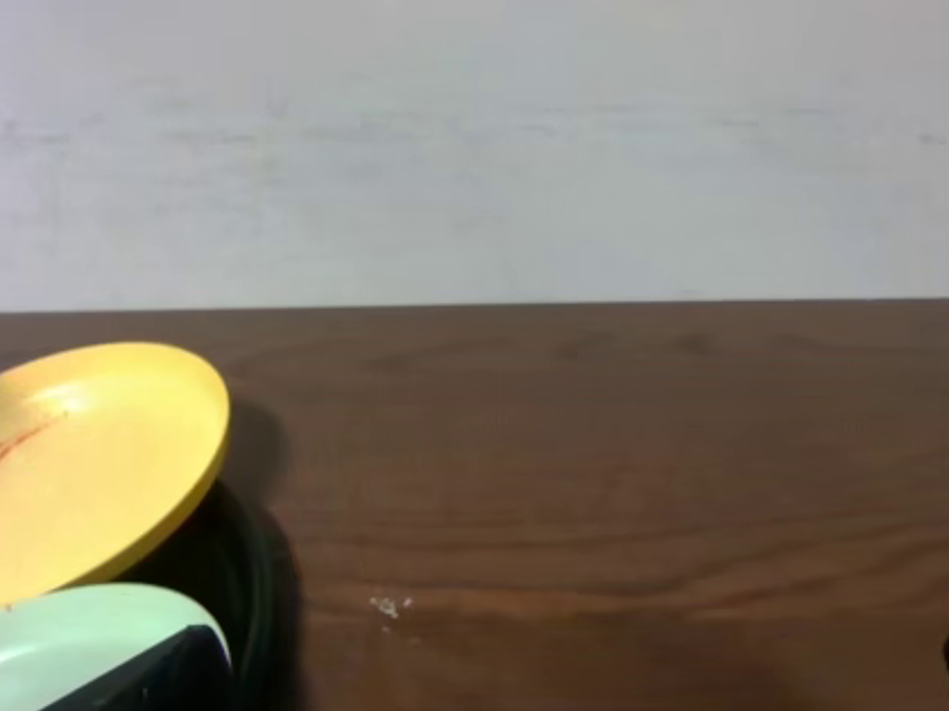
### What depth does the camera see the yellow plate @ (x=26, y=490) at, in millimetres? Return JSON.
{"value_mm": 367}

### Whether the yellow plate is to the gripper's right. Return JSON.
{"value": false}

